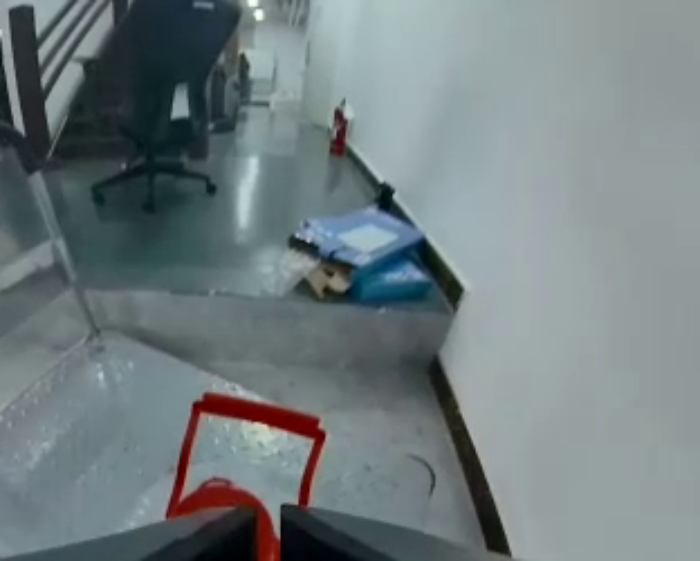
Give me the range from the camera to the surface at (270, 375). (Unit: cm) Maybe 111.8 cm.
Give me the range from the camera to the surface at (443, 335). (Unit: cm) I'd say 122.8 cm.
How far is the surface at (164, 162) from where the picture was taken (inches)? Depth: 66.7 in.
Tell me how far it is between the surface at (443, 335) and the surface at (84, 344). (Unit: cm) 119.0 cm or so.
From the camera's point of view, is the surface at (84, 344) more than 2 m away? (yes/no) No.
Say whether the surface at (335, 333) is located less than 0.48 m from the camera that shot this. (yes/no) No.
